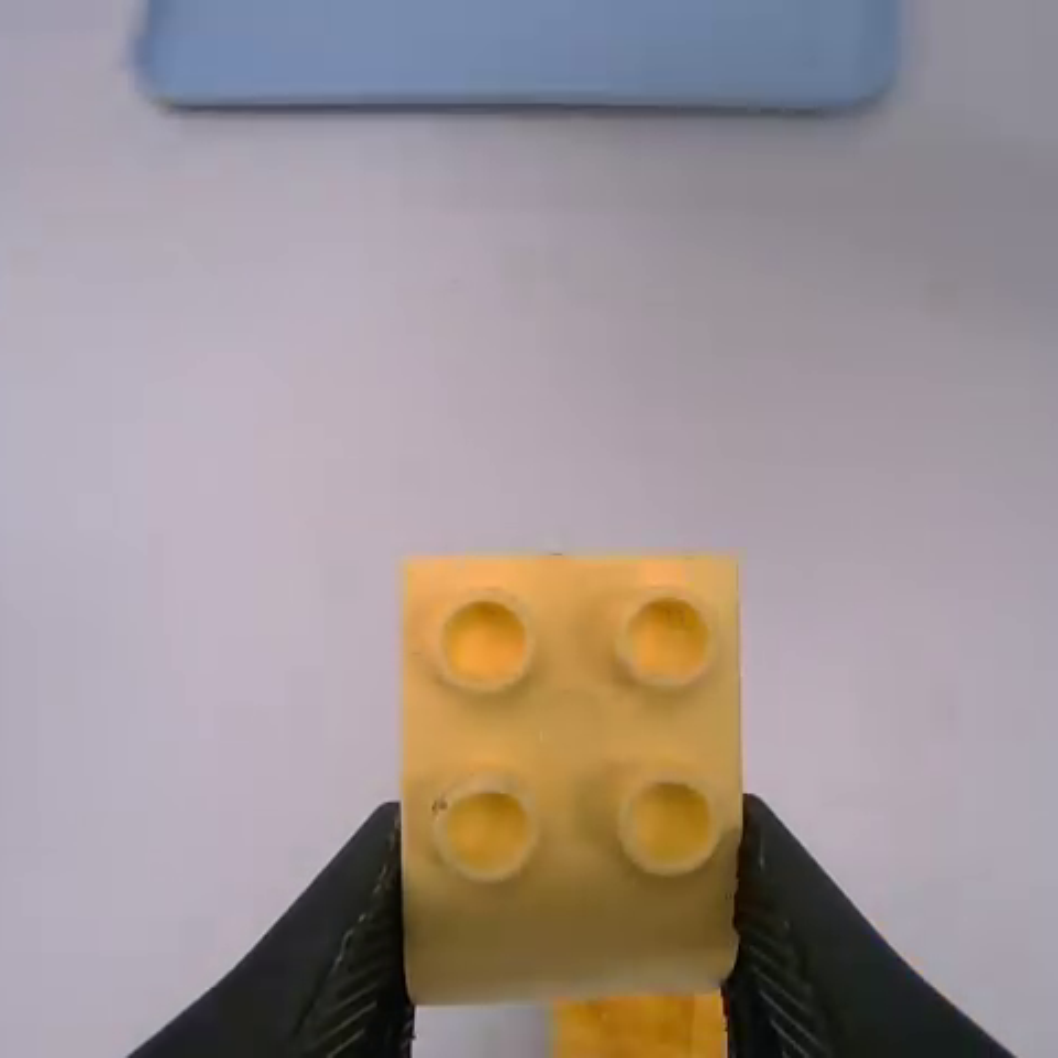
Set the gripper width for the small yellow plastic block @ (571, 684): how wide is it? Probably around 31 millimetres.
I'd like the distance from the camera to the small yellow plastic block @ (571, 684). The depth is 81 millimetres.
